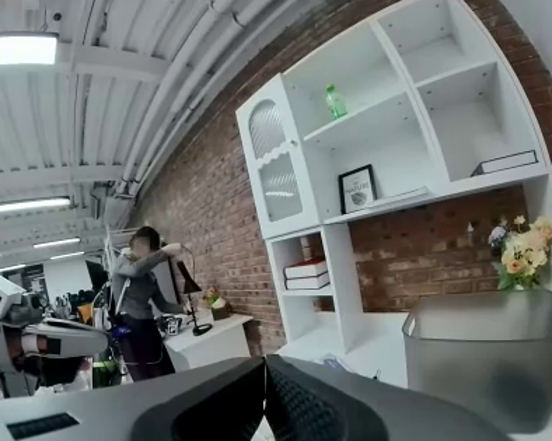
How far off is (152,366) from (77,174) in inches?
113.55

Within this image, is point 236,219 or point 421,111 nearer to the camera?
point 421,111

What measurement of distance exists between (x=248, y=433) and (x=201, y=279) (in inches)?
85.56

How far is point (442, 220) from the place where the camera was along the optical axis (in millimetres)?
732

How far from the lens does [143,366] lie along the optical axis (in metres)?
1.022

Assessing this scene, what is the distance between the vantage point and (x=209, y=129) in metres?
1.769

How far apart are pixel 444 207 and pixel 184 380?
96.9 centimetres

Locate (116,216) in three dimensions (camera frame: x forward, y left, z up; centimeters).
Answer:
(366.7, 317.9, 17.4)

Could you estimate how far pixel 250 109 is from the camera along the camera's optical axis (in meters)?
0.951

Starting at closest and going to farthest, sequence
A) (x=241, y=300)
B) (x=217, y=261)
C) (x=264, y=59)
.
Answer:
(x=264, y=59) → (x=241, y=300) → (x=217, y=261)

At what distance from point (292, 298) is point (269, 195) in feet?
1.591

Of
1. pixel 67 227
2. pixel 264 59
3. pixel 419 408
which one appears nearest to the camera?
pixel 419 408

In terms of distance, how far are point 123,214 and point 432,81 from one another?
15.458ft

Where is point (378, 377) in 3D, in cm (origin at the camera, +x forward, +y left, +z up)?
(51.2, -32.7, -47.0)

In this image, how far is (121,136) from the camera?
2.212 m

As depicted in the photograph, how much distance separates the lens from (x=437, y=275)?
738 mm

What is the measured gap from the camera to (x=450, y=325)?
46.0cm

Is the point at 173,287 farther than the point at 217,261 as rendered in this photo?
Yes

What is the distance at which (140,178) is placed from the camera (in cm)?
256.0

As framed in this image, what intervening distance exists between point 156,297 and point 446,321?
156.9 cm

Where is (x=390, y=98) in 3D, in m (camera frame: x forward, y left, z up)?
(0.582, -0.346, 0.380)

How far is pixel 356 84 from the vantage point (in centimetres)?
86.5
